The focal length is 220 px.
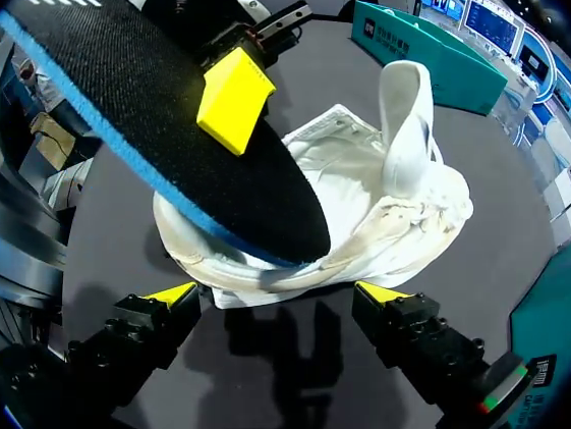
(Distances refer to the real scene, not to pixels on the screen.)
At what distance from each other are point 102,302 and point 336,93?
452 mm

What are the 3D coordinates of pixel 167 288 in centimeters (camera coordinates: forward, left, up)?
(18.0, 11.5, -7.4)

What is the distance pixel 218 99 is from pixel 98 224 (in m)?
0.274

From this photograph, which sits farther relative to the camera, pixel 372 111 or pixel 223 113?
pixel 372 111

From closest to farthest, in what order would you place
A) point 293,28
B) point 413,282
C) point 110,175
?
1. point 293,28
2. point 413,282
3. point 110,175

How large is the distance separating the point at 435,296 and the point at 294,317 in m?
0.150

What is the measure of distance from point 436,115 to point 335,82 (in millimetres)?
208

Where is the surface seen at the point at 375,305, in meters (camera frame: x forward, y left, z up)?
(0.091, -0.043, -0.044)

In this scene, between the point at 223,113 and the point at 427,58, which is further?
the point at 427,58

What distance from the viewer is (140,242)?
0.658 ft

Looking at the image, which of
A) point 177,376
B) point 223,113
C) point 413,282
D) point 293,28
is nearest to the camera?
point 223,113

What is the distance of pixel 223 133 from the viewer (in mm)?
65

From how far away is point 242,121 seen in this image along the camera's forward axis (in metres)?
0.072

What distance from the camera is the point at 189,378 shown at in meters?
0.142

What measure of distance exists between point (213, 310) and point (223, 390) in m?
0.080

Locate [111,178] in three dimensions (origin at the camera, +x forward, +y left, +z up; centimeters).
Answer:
(24.0, 25.7, 5.1)

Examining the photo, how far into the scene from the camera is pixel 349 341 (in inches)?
6.38

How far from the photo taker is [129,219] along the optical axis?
8.35 inches

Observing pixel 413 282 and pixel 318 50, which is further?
pixel 318 50

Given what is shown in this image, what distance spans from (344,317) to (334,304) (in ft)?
0.052

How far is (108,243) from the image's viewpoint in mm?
197

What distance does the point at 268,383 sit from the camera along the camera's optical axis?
145 millimetres

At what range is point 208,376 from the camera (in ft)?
0.475
